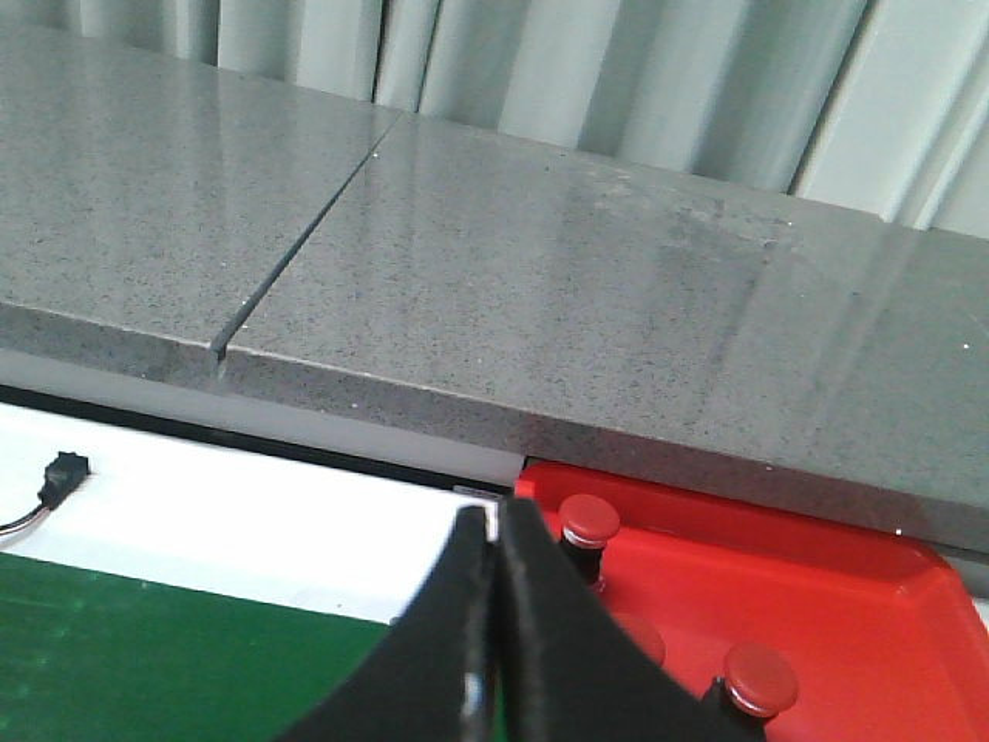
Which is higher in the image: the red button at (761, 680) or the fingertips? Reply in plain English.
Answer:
The fingertips are higher in the image.
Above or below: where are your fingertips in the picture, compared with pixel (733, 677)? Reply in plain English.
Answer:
The fingertips appear above pixel (733, 677) in the picture.
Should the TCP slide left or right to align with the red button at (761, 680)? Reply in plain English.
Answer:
Compared with the jaws, the red button at (761, 680) is off to the right.
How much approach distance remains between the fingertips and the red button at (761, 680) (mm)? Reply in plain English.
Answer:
For the fingertips to be even with the red button at (761, 680), the arm must advance 212 millimeters.
